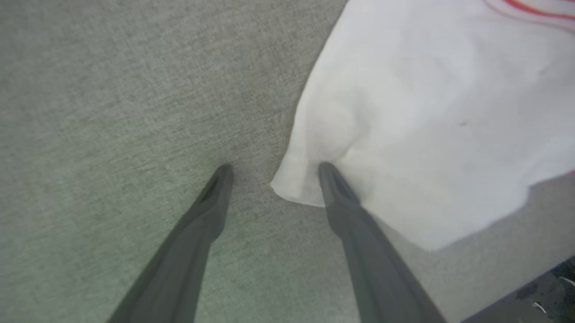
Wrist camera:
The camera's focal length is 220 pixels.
> What's the depth of the surface at (132,255) in this frame (centimeters)? No need to be exact. Leave out the unit.
10
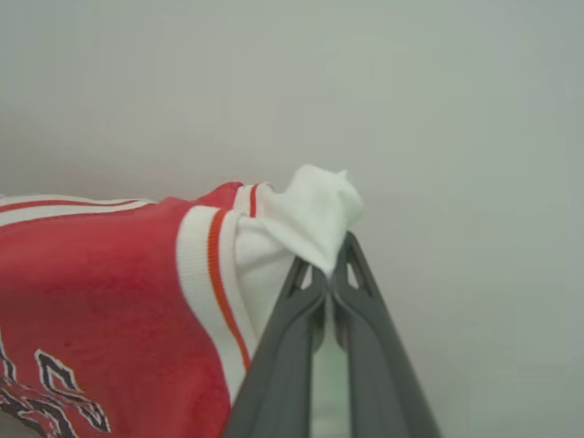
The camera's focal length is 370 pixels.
> What's the depth of the surface at (415,73) in this frame (centimeters)? No need to be exact. Leave out the unit.
22
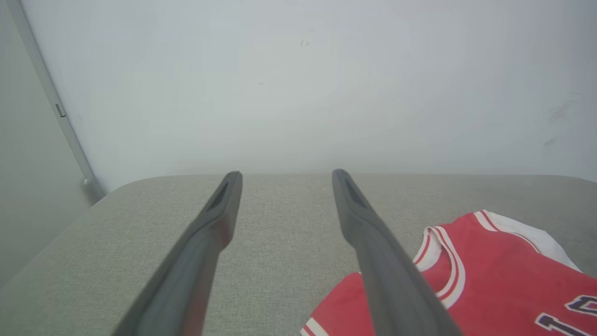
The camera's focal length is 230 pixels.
> What's the depth of the wall located at (299,93) in this frame (centimeters)? No need to be exact. Leave out the unit.
58
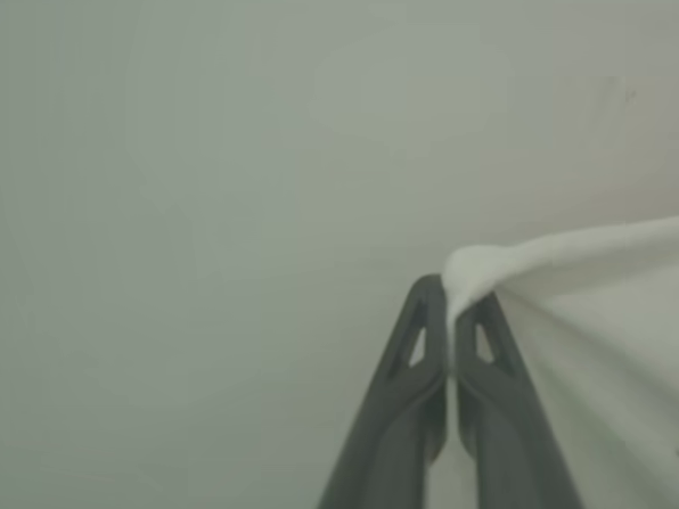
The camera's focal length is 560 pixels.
> What's the depth of the surface at (107,142) in this frame (centimeters)? No need to be exact. Leave out the unit.
31
